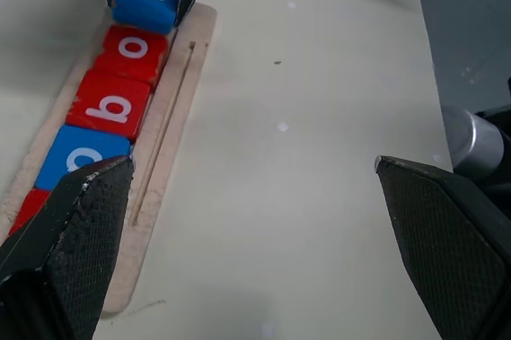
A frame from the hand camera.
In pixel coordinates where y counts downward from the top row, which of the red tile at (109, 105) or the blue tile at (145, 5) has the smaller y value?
the blue tile
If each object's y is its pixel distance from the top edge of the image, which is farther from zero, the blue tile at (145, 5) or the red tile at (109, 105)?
the red tile
